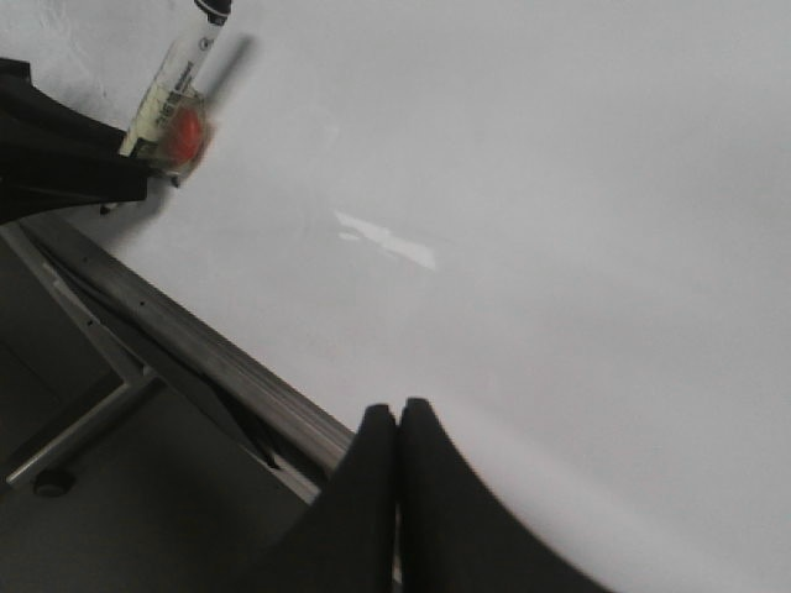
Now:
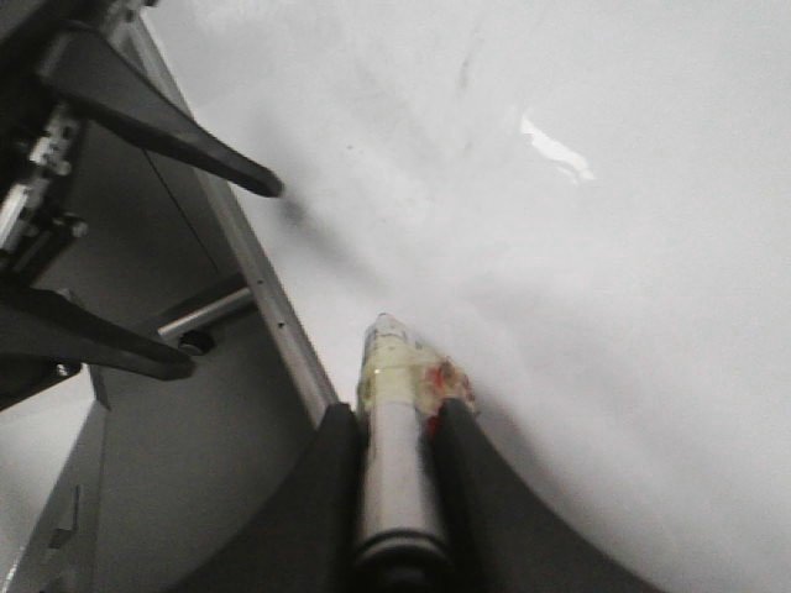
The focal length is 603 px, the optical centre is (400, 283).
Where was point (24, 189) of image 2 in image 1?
out of view
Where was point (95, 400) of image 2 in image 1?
out of view
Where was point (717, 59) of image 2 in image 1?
out of view
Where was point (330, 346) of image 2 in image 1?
[132, 249]
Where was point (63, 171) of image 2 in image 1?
moved
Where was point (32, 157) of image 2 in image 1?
out of view
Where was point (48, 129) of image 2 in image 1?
out of view
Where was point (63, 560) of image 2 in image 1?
out of view
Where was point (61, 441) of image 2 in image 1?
out of view
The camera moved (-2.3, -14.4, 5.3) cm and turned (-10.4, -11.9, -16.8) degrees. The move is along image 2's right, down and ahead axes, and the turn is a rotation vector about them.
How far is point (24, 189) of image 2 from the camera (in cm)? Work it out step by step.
In image 1: out of view, so can't triangulate
Estimated depth ≈ 19.7 cm
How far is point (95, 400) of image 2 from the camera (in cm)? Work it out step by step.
In image 1: out of view, so can't triangulate
Estimated depth ≈ 44.9 cm
